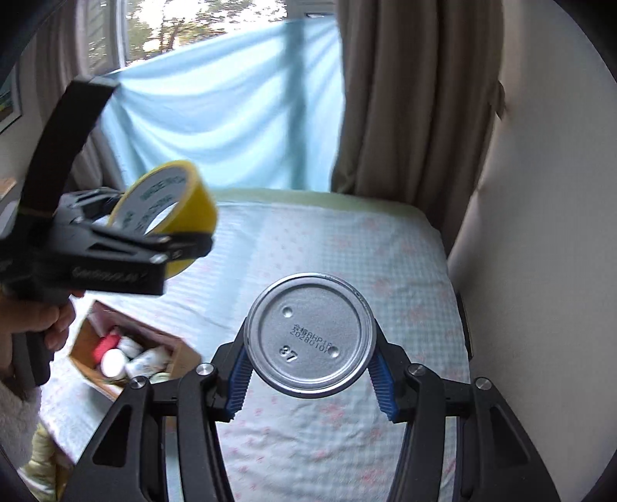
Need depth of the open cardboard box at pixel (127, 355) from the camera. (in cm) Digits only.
36.3
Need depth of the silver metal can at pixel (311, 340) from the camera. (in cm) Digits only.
8.8
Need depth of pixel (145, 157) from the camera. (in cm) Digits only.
92.1
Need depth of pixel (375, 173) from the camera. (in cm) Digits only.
67.7
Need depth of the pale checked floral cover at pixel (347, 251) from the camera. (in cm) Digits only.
58.1
